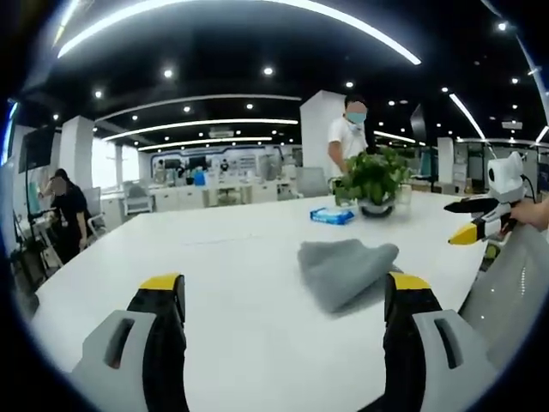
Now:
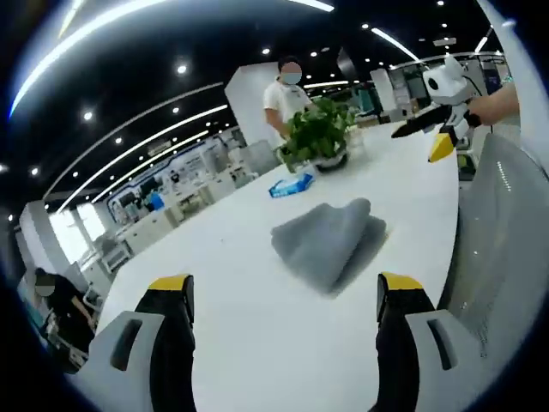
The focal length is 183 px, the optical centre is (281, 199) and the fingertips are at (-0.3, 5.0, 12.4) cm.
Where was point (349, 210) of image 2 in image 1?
[377, 251]
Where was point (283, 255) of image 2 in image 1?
[304, 268]
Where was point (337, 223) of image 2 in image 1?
[362, 259]
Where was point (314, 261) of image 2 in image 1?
[330, 283]
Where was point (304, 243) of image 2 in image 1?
[327, 265]
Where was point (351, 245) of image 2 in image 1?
[369, 279]
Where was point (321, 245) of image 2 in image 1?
[340, 272]
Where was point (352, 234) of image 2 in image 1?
[373, 271]
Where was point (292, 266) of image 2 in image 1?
[309, 281]
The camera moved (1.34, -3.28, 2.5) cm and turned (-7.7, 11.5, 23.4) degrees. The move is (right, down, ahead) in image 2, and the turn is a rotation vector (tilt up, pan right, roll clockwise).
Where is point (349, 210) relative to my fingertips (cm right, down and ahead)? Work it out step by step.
In image 1: (377, 251)
Lens distortion: large, but it has little effect on this depth
Without the rotation = (377, 251) rotated by (7.7, -11.5, -23.4) degrees = (340, 192)
Parallax in y = 192 − 210 = -18 px
Pixels from centre = 192 − 199 = -7 px
Depth = (focal length × move down − pixels from centre × move ahead) ÷ parallax = (183 × (-3.28) − (-7) × 2.5) ÷ (-18) = (-600.24 − (-17.5)) ÷ (-18) = -582.74 ÷ (-18) = 32.4 cm
Right of the camera ≈ 12.7 cm
Down from the camera ≈ 2.0 cm
From the fingertips = (right, down, depth) − fingertips = (12.7, 2.0, 32.4) − (-0.3, 5.0, 12.4) = (13.0, -3.0, 20.0) cm
Would the fingertips close on that exact spot? no
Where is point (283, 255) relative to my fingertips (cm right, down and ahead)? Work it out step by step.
In image 1: (304, 268)
Lens distortion: too large to triangulate
Estimated depth ≈ 34.0 cm
Right of the camera ≈ 0.4 cm
Down from the camera ≈ 10.6 cm
From the fingertips = (right, down, depth) − fingertips = (0.4, 10.6, 34.0) − (-0.3, 5.0, 12.4) = (0.7, 5.6, 21.6) cm
Would the fingertips close on that exact spot? no
